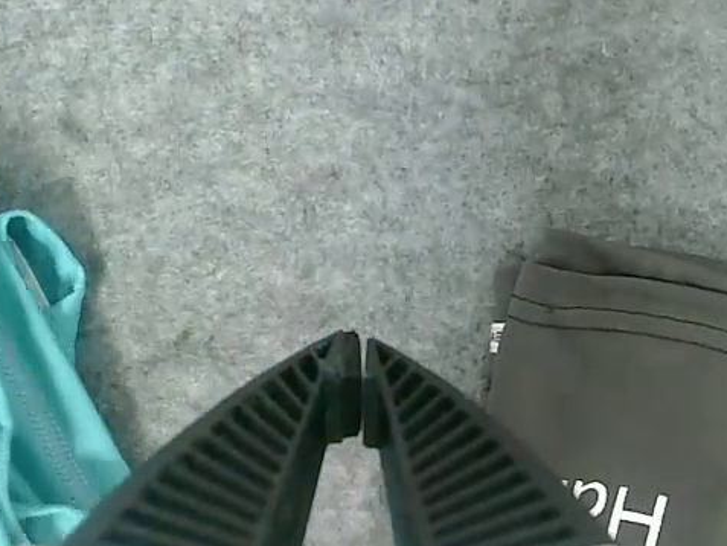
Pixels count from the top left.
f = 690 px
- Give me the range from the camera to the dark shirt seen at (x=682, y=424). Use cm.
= 21.5
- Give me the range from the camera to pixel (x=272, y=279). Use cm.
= 23.2
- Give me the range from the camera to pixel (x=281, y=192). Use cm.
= 23.1
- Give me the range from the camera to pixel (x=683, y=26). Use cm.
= 22.6
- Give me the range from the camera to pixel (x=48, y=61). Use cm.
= 23.0
